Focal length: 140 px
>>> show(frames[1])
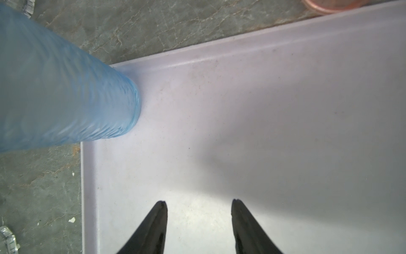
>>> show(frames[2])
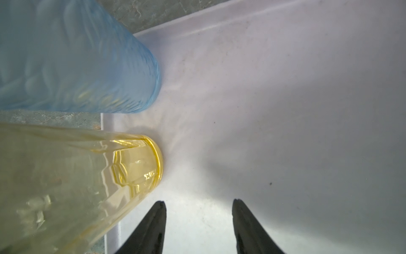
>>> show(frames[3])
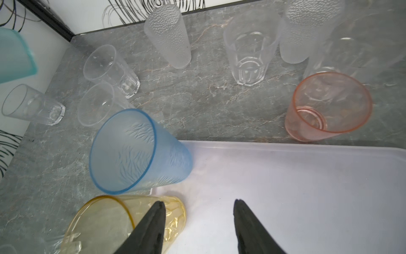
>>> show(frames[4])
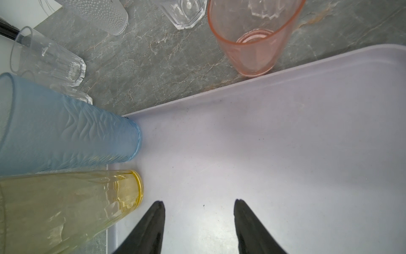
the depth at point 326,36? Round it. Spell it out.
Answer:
Fifteen centimetres.
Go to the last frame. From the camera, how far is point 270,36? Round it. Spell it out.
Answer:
Ten centimetres.
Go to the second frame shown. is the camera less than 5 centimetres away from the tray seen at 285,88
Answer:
Nope.
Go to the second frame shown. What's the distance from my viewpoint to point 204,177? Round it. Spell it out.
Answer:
Thirteen centimetres.
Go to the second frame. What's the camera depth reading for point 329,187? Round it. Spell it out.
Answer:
Ten centimetres.
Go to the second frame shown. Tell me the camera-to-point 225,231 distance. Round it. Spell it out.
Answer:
Twelve centimetres.
